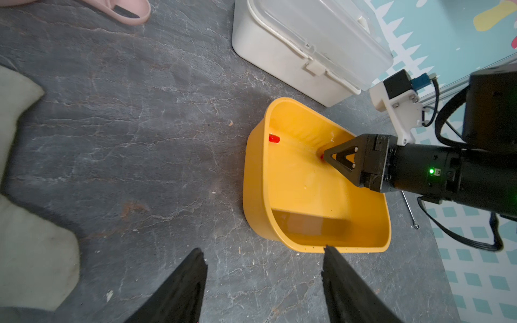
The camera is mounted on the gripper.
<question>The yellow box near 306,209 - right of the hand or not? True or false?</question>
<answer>True.</answer>
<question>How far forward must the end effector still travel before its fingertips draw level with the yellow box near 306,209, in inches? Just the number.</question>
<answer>5.8</answer>
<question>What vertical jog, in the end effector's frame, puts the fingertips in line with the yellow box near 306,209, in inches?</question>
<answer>down by 3.9</answer>
